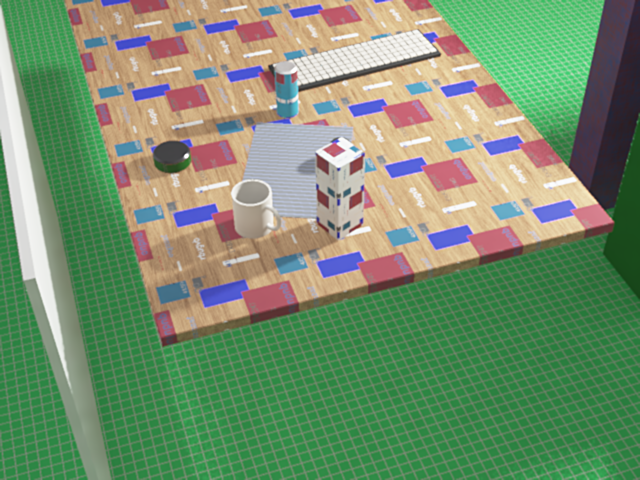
Straight-line distance, the can located at (x=172, y=156) to the mug located at (x=254, y=215): 31 cm.
The depth of the box located at (x=340, y=188) is 189 cm.
From the lens, the spot at (x=381, y=152) is about 220 cm away.
From the lens, the spot at (x=157, y=161) is about 214 cm away.
Out of the spot at (x=381, y=47) and the mug located at (x=254, y=215), the one further from the camera is the spot at (x=381, y=47).
The can located at (x=172, y=156) lies at roughly 214 cm from the camera.
